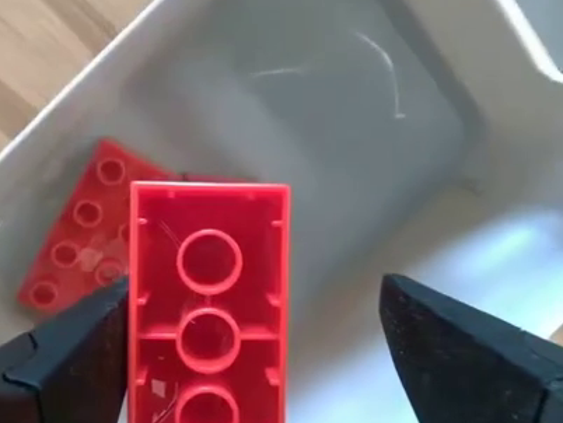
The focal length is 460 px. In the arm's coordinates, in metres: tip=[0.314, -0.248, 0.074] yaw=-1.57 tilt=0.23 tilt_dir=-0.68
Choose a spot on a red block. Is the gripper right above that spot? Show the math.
Red block: pixel (209, 341)
Where the gripper would land: (266, 292)
Error right in the image ≈ -0.016 m
Error up in the image ≈ -0.004 m
Image right, in the arm's axes = (cos(yaw), sin(yaw)) = (cos(-1.57), sin(-1.57)) = (0.001, -1.000)
Image up, in the arm's axes = (-sin(yaw), cos(yaw)) = (1.000, 0.001)
Move = error right × image right + error up × image up = -0.016 × (0.001, -1.000) + (-0.004) × (1.000, 0.001) = (-0.004, 0.016) m
Target = tip + move = (0.314, -0.248) + (-0.004, 0.016) = (0.310, -0.232) m
Distance to move = √((-0.004)² + 0.016²) = 0.016 m
Lined up (within 0.02 m)? 0.016 < 0.02, so yes
